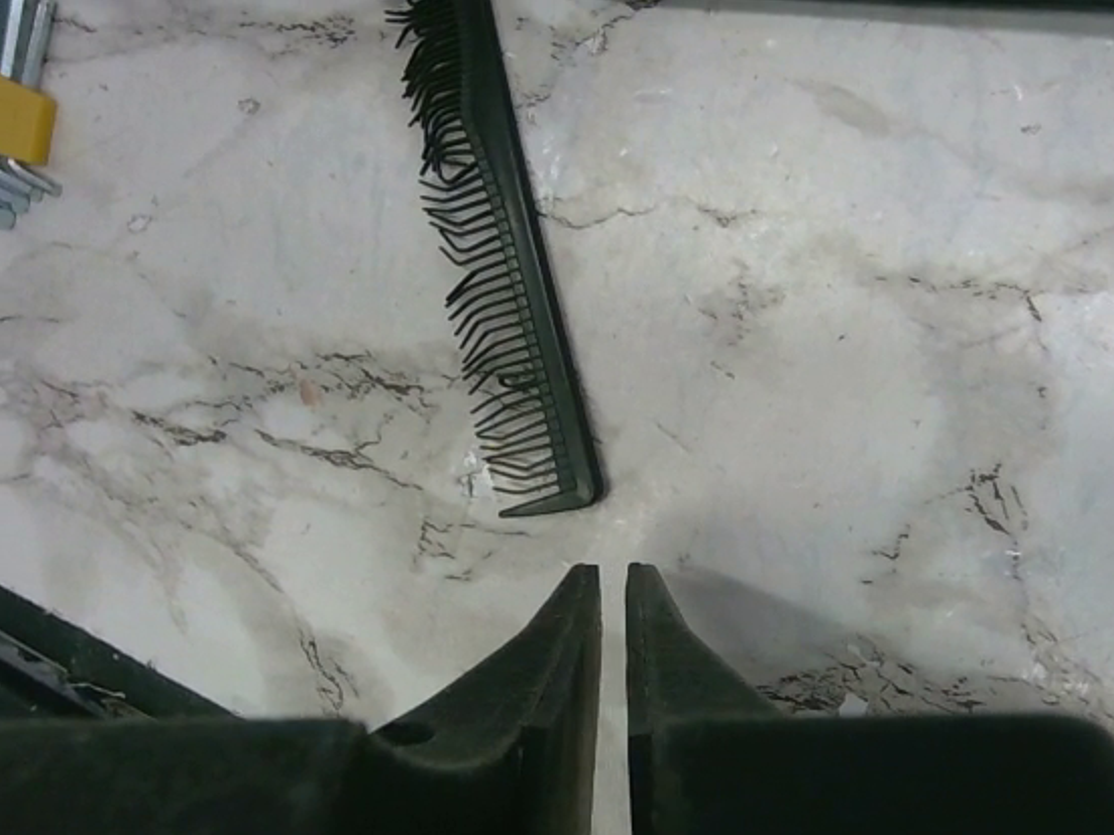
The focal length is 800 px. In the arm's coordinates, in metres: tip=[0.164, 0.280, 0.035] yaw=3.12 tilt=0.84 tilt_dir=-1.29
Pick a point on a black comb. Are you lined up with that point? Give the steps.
Black comb: at (529, 416)
Going straight down, the gripper lands at: (648, 564)
Gap right in the image ≈ -0.027 m
Gap up in the image ≈ 0.032 m
Image right, in the arm's axes = (cos(yaw), sin(yaw)) = (cos(3.12), sin(3.12)) = (-1.000, 0.022)
Image up, in the arm's axes = (-sin(yaw), cos(yaw)) = (-0.022, -1.000)
Move = gap right × image right + gap up × image up = -0.027 × (-1.000, 0.022) + 0.032 × (-0.022, -1.000) = (0.026, -0.033) m
Target = tip + move = (0.164, 0.280) + (0.026, -0.033) = (0.190, 0.247) m
Length of the move = √(0.026² + (-0.033)²) = 0.042 m
Lined up (within 0.02 m)? 0.042 ≥ 0.02, so no
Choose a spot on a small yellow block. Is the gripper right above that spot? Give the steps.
Small yellow block: at (27, 103)
Going straight down, the gripper lands at: (648, 564)
Gap right in the image ≈ -0.159 m
Gap up in the image ≈ 0.112 m
Image right, in the arm's axes = (cos(yaw), sin(yaw)) = (cos(3.12), sin(3.12)) = (-1.000, 0.022)
Image up, in the arm's axes = (-sin(yaw), cos(yaw)) = (-0.022, -1.000)
Move = gap right × image right + gap up × image up = -0.159 × (-1.000, 0.022) + 0.112 × (-0.022, -1.000) = (0.157, -0.115) m
Target = tip + move = (0.164, 0.280) + (0.157, -0.115) = (0.321, 0.165) m
Length of the move = √(0.157² + (-0.115)²) = 0.195 m
Lined up (within 0.02 m)? 0.195 ≥ 0.02, so no
